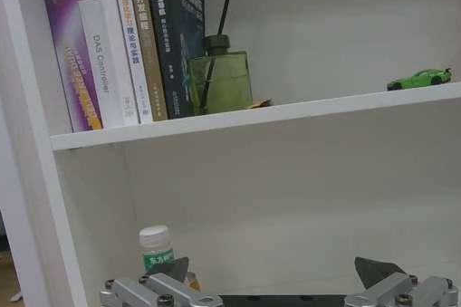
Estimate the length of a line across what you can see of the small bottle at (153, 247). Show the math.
Physical size ≈ 3.9 cm
Edge pixels: (142, 250), (171, 244)
Size in the image = sqrt((171 - 142)^2 + (250 - 244)^2) = 30 px
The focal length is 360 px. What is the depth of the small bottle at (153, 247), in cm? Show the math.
Depth = focal length * physical size / size in the image = 360 * 3.9 / 30 = 46.8 cm
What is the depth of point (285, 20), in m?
0.636
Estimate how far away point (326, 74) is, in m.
0.652
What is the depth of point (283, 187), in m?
0.688
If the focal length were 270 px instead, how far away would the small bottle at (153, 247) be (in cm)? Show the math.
Depth = focal length * physical size / size in the image = 270 * 3.9 / 30 = 35.1 cm
